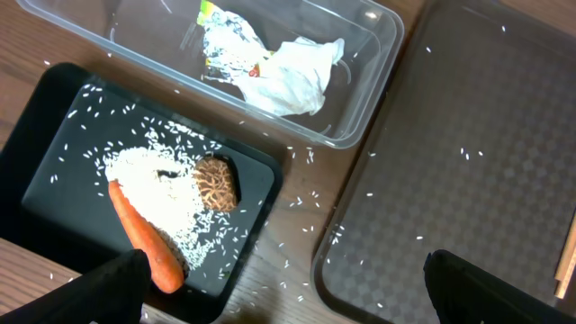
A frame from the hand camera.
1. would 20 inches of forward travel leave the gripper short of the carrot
No
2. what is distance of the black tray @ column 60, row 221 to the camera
Roughly 13.0 inches
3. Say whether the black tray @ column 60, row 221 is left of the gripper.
Yes
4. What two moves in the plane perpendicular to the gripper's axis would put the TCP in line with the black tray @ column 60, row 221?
Left: 10.3 inches, down: 5.3 inches
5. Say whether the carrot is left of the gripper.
Yes
